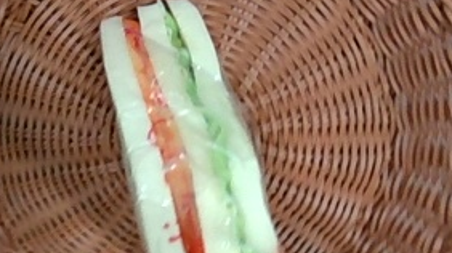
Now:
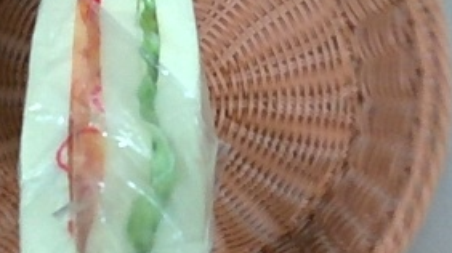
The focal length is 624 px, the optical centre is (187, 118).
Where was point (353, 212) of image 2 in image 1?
[412, 212]
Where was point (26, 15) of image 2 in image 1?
[27, 77]
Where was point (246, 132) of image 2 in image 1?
[285, 153]
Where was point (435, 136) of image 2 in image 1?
out of view
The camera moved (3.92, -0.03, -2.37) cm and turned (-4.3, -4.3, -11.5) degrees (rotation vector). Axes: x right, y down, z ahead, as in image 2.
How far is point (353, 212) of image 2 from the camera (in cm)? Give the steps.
In image 1: (412, 212)
Lens distortion: small
Without the rotation = (412, 212) rotated by (4.3, 4.3, 11.5) degrees = (444, 215)
Shift in x = 444 - 353 = 91 px
Pixels from centre = 444 - 187 = 257 px
Depth = (focal length × move right - pixels from centre × move ahead) / shift = (624 × 3.92 - 257 × (-2.37)) / 91 = (2446.08 - (-609.09)) / 91 = 3055.17 / 91 = 33.6 cm
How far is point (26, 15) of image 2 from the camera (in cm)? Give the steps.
In image 1: (27, 77)
Lens distortion: small
Without the rotation = (27, 77) rotated by (4.3, 4.3, 11.5) degrees = (90, 5)
Shift in x = 90 - 26 = 64 px
Pixels from centre = 90 - 187 = -97 px
Depth = (focal length × move right - pixels from centre × move ahead) / shift = (624 × 3.92 - (-97) × (-2.37)) / 64 = (2446.08 - 229.89) / 64 = 2216.19 / 64 = 34.6 cm
